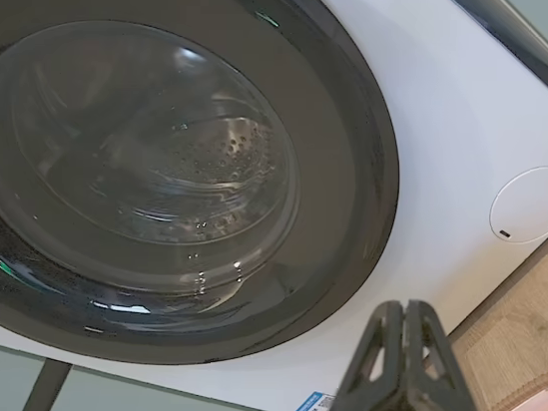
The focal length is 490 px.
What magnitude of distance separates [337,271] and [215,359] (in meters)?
0.202

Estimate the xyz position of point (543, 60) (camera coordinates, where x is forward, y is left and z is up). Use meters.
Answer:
(0.484, -0.283, 0.158)

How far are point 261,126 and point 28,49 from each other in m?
0.206

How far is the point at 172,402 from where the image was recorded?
0.765 m

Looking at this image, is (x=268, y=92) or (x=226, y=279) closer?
(x=268, y=92)

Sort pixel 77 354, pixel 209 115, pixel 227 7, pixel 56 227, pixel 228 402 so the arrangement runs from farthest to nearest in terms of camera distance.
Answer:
pixel 228 402 > pixel 77 354 > pixel 56 227 > pixel 209 115 > pixel 227 7

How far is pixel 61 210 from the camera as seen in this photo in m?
0.592

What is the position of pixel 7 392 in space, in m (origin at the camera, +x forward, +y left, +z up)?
(0.736, 0.347, -0.250)

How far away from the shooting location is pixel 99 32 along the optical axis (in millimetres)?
482

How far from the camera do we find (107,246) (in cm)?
61.8

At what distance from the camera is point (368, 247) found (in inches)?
21.72

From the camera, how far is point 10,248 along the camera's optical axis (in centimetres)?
58.9

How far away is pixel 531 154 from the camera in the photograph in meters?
0.527

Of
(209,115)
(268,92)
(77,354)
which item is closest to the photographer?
(268,92)

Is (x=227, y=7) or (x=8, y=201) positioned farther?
(x=8, y=201)

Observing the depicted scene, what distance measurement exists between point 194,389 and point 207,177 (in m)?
0.337

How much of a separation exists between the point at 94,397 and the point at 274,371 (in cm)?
24.9

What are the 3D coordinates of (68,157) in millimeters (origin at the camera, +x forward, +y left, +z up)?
(563, 201, 48)

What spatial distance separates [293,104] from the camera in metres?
0.481

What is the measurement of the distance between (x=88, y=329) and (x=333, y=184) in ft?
1.108

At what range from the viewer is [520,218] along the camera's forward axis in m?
0.575

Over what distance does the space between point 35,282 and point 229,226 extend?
0.693 ft

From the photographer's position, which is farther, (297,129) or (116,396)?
(116,396)
